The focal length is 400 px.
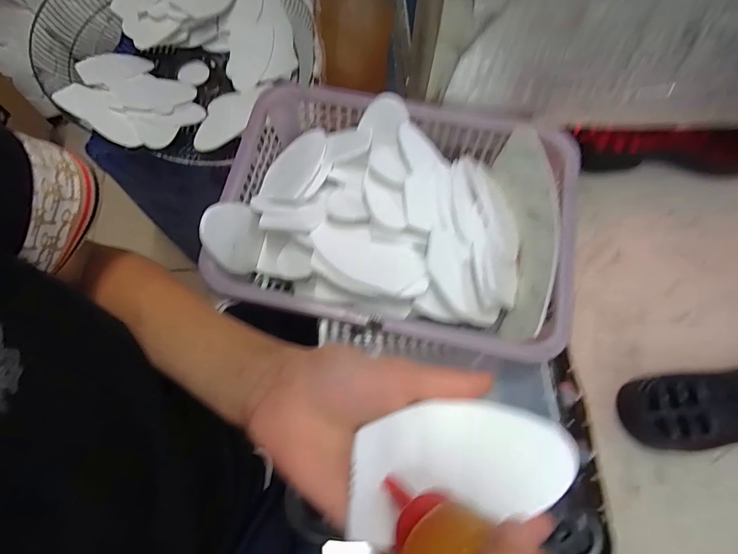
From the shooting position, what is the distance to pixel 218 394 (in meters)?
0.230

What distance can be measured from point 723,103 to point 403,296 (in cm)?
35.6

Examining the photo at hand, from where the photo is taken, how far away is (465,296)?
39.7 cm

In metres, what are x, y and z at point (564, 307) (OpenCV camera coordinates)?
(0.168, 0.027, 0.351)

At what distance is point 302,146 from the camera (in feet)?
1.453

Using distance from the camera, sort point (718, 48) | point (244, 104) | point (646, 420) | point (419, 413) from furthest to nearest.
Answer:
point (244, 104), point (646, 420), point (718, 48), point (419, 413)

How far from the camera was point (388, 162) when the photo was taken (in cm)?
39.9

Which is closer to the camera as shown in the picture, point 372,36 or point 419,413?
point 419,413

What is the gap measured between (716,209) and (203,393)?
613mm

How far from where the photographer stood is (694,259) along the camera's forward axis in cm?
49.2

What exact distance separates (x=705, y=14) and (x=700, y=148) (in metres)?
0.233

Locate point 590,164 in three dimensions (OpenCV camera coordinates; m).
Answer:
(0.272, -0.138, 0.514)

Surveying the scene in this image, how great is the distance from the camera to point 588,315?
459 millimetres

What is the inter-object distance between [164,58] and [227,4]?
0.585ft

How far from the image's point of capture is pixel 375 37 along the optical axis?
1.582 ft

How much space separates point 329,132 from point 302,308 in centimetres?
22.1

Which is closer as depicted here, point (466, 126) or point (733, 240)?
point (466, 126)

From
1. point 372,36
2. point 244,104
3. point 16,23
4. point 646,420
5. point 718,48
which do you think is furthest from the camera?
point 16,23

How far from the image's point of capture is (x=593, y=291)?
18.41 inches

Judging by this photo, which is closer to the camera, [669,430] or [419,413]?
[419,413]

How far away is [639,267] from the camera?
48.2cm

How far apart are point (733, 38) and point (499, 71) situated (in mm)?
181

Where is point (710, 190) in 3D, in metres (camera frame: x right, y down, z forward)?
(0.420, -0.105, 0.517)
